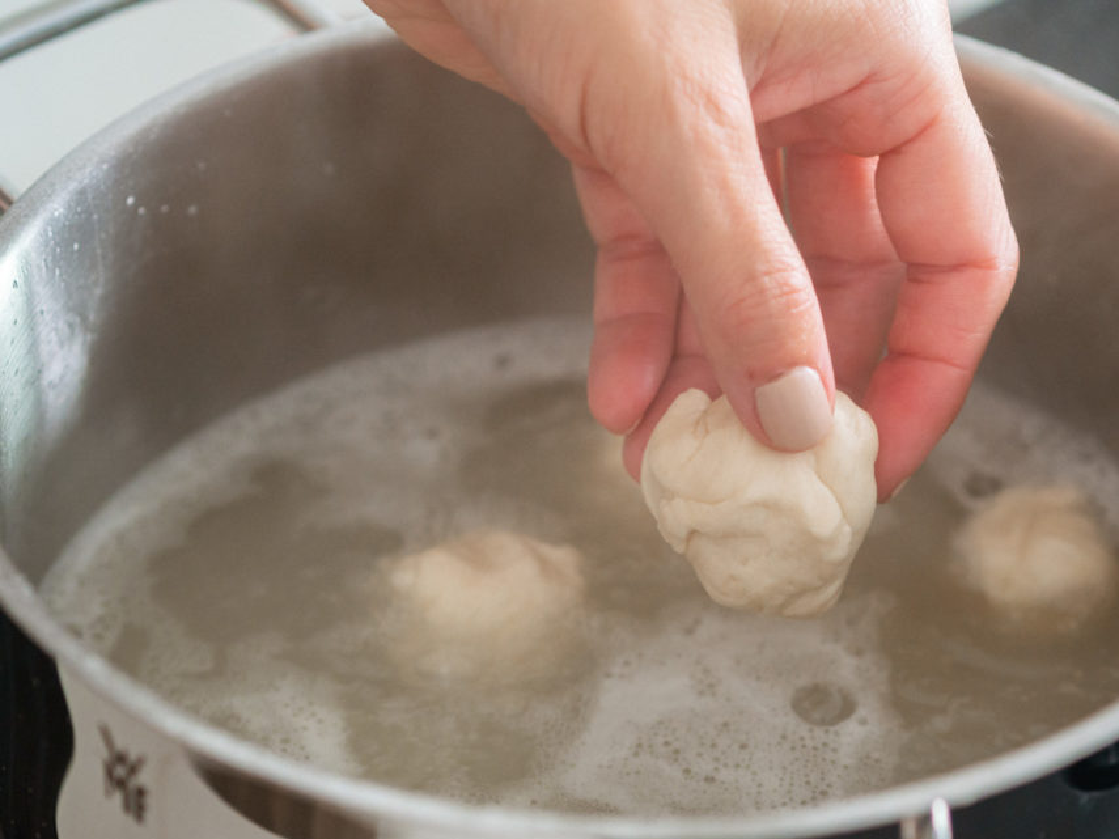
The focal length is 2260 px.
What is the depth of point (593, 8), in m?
0.333
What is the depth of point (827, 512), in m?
0.373
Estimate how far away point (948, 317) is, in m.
0.398
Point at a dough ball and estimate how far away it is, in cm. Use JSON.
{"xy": [761, 505], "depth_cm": 37.2}
